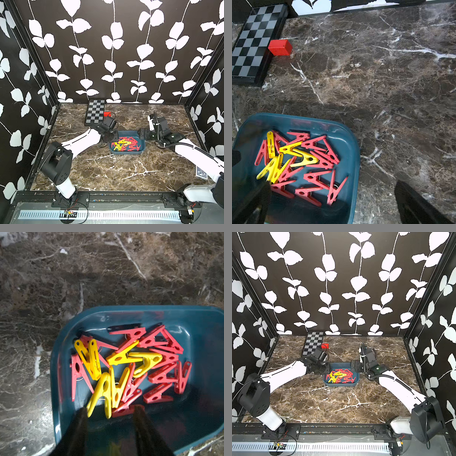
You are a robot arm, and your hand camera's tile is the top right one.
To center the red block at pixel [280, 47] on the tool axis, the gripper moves 14.8 centimeters left and 8.8 centimeters up.
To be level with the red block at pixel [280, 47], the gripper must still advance 33.2 centimeters.
